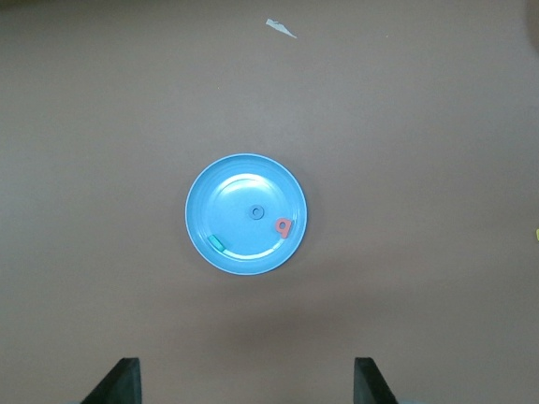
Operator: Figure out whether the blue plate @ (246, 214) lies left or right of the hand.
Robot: It's left for the blue plate @ (246, 214).
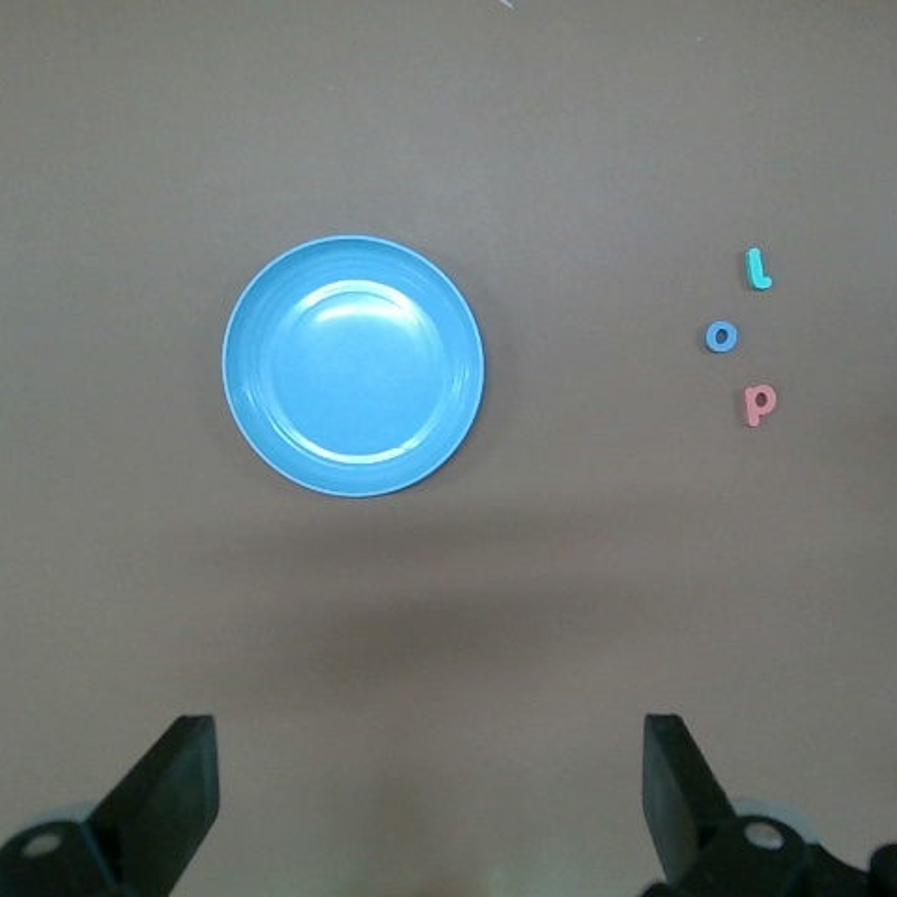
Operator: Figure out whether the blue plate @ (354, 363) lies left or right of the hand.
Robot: It's left for the blue plate @ (354, 363).
